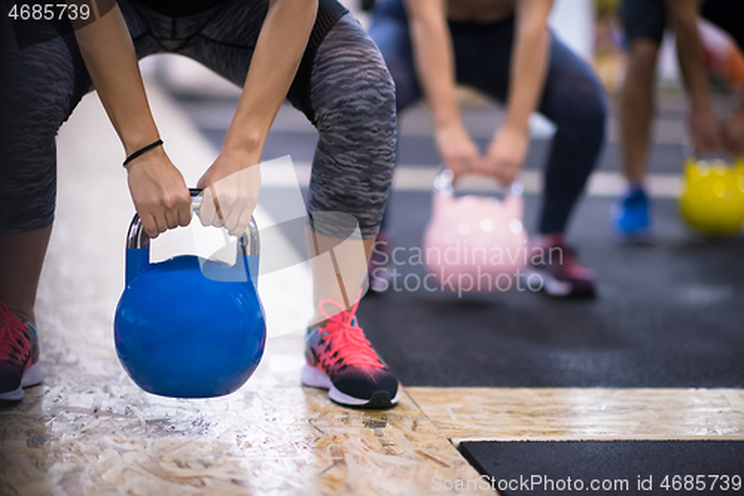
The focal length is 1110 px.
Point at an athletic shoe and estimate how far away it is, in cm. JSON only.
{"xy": [347, 364], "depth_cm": 163.7}
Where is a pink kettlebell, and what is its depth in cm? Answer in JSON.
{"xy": [475, 239], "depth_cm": 213.6}
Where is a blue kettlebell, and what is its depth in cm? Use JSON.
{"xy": [189, 319], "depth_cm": 143.9}
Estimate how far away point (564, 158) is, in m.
2.395
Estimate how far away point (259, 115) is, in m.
1.498
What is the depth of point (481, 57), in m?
2.343
